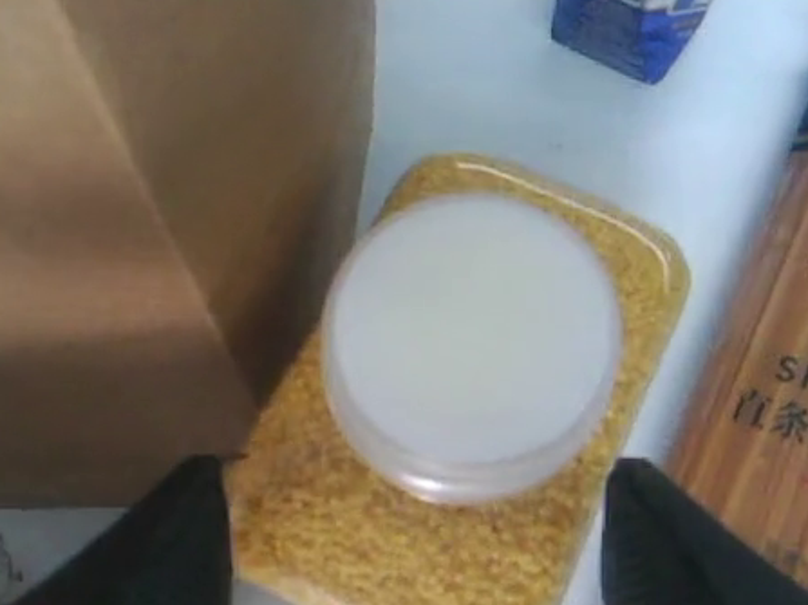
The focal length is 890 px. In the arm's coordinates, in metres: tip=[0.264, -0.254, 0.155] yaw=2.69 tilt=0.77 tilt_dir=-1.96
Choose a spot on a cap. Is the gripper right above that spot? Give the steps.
Cap: at (474, 344)
Going straight down, the gripper lands at: (423, 529)
Error right in the image: about 0.008 m
Error up in the image: about 0.020 m
Image right, in the arm's axes = (cos(yaw), sin(yaw)) = (cos(2.69), sin(2.69)) = (-0.900, 0.436)
Image up, in the arm's axes = (-sin(yaw), cos(yaw)) = (-0.436, -0.900)
Move = error right * image right + error up * image up = 0.008 * (-0.900, 0.436) + 0.020 * (-0.436, -0.900) = (-0.016, -0.015) m
Target = tip + move = (0.264, -0.254) + (-0.016, -0.015) = (0.248, -0.269) m
Distance to move = sqrt((-0.016)^2 + (-0.015)^2) = 0.022 m
Lined up (within 0.02 m)? 0.022 >= 0.02, so no
